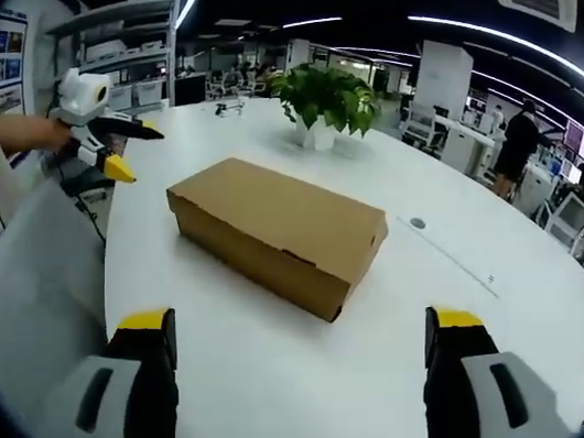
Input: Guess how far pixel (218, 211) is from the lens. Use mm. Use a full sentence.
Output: Measured from the camera, pixel (218, 211) is 289 mm away.
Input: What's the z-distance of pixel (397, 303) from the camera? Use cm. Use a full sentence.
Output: In camera coordinates, pixel (397, 303) has a depth of 30 cm.
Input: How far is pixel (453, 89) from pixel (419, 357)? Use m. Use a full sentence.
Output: Measured in 3D, the distance from pixel (453, 89) to pixel (419, 357) is 5.79 m.
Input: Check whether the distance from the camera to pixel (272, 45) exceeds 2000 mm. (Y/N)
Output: Y.
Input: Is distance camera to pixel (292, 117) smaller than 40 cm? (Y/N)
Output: N.
